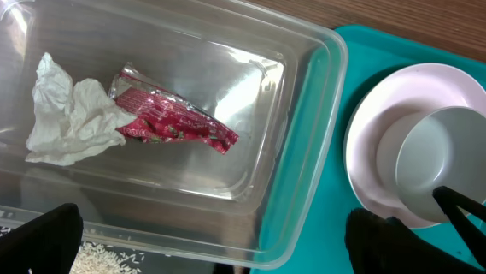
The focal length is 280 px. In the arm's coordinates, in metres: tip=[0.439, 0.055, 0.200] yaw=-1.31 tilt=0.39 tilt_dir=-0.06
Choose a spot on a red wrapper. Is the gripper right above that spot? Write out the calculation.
Red wrapper: at (172, 121)
Where the gripper would land: (191, 139)
Offset right in the picture: about -0.018 m
Offset up in the picture: about 0.018 m
Picture right, in the arm's axes = (cos(yaw), sin(yaw)) = (cos(-1.31), sin(-1.31)) = (0.258, -0.966)
Picture up, in the arm's axes = (-sin(yaw), cos(yaw)) = (0.966, 0.258)
Move = offset right * picture right + offset up * picture up = -0.018 * (0.258, -0.966) + 0.018 * (0.966, 0.258) = (0.013, 0.022) m
Goal = tip + move = (0.439, 0.055) + (0.013, 0.022) = (0.452, 0.077) m
Length of the move = sqrt(0.013^2 + 0.022^2) = 0.026 m
Lined up (within 0.02 m)? 0.026 >= 0.02, so no
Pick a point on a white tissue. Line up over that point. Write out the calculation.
White tissue: at (80, 116)
Where the gripper would land: (191, 139)
Offset right in the picture: about -0.096 m
Offset up in the picture: about 0.023 m
Picture right, in the arm's axes = (cos(yaw), sin(yaw)) = (cos(-1.31), sin(-1.31)) = (0.258, -0.966)
Picture up, in the arm's axes = (-sin(yaw), cos(yaw)) = (0.966, 0.258)
Move = offset right * picture right + offset up * picture up = -0.096 * (0.258, -0.966) + 0.023 * (0.966, 0.258) = (-0.003, 0.099) m
Goal = tip + move = (0.439, 0.055) + (-0.003, 0.099) = (0.436, 0.154) m
Length of the move = sqrt((-0.003)^2 + 0.099^2) = 0.099 m
Lined up before moving (within 0.02 m)? 0.099 >= 0.02, so no
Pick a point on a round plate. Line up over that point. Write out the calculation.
Round plate: at (428, 86)
Where the gripper would land: (191, 139)
Offset right in the picture: about 0.270 m
Offset up in the picture: about 0.054 m
Picture right, in the arm's axes = (cos(yaw), sin(yaw)) = (cos(-1.31), sin(-1.31)) = (0.258, -0.966)
Picture up, in the arm's axes = (-sin(yaw), cos(yaw)) = (0.966, 0.258)
Move = offset right * picture right + offset up * picture up = 0.270 * (0.258, -0.966) + 0.054 * (0.966, 0.258) = (0.122, -0.247) m
Goal = tip + move = (0.439, 0.055) + (0.122, -0.247) = (0.561, -0.192) m
Length of the move = sqrt(0.122^2 + (-0.247)^2) = 0.275 m
Lined up before moving (within 0.02 m)? 0.275 >= 0.02, so no
